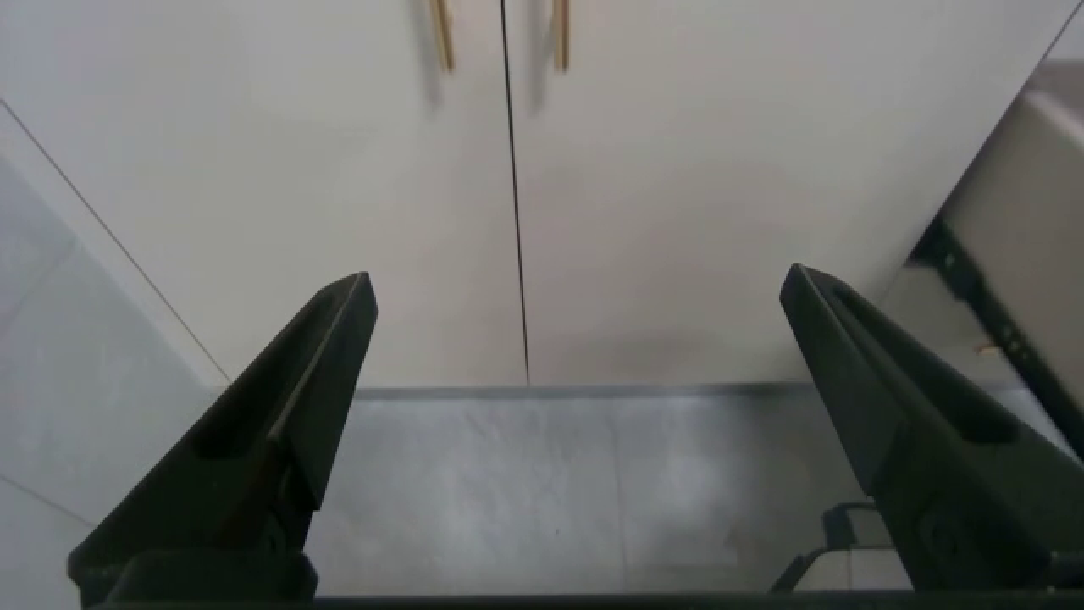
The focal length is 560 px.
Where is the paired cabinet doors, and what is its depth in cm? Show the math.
Position in the image: (507, 187)
Endpoints: (82, 193), (947, 193)
Apparent span = 947 - 82 = 865 px
True span ≈ 75.7 cm
Distance = focal length * true span / apparent span = 560 * 75.7 / 865 = 49.0 cm
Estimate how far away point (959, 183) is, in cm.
50.6
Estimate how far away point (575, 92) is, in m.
0.41
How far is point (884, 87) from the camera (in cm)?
40.8
